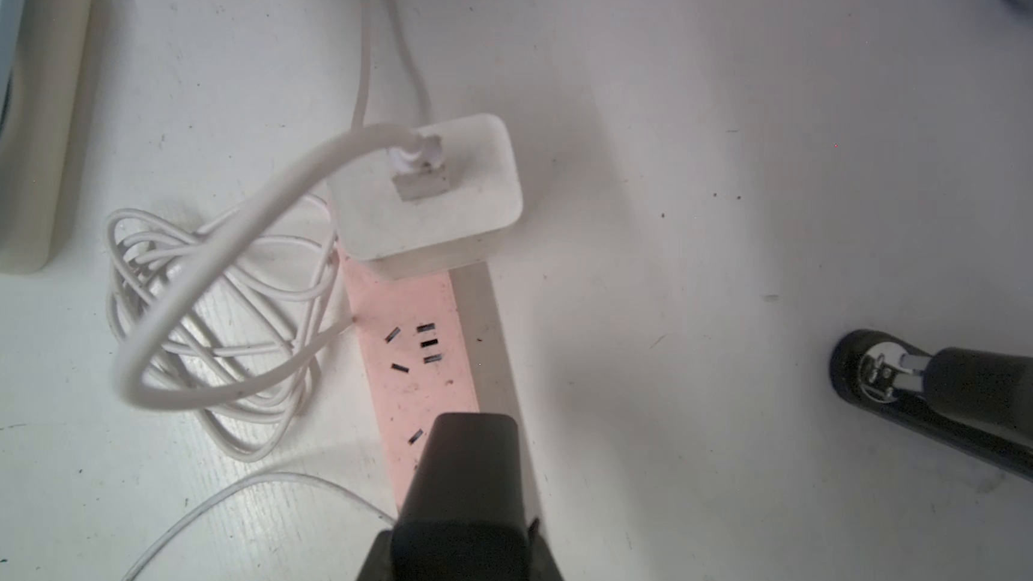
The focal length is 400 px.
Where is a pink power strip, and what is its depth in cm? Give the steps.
Position in the image: (406, 318)
Endpoints: (368, 378), (468, 355)
Size in the image = √((468 − 368)² + (378 − 355)²) = 103 px
True size ≈ 4.4 cm
Depth = focal length × true size / size in the image = 400 × 4.4 / 103 = 17.1 cm
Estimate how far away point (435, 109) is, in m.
0.198
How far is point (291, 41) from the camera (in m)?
0.194
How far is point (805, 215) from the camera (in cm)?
20.9
